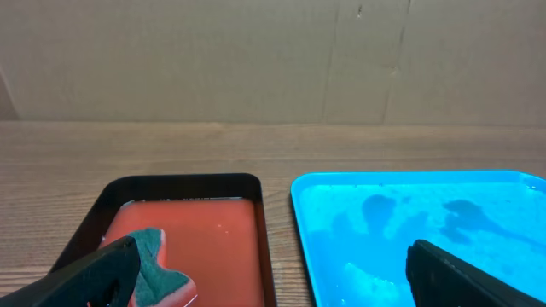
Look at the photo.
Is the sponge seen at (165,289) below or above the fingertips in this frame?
The sponge seen at (165,289) appears below the fingertips in the frame.
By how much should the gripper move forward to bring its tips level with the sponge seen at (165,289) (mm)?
I'd say 86 millimetres.
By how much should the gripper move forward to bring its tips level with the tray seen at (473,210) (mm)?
I'd say 238 millimetres.
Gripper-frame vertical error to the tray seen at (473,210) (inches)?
Move the gripper 6.5 inches down.
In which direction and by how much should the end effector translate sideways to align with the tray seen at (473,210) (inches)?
About 10.9 inches to the right, I think.
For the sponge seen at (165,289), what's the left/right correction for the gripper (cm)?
I'd say 9.0 centimetres to the left.
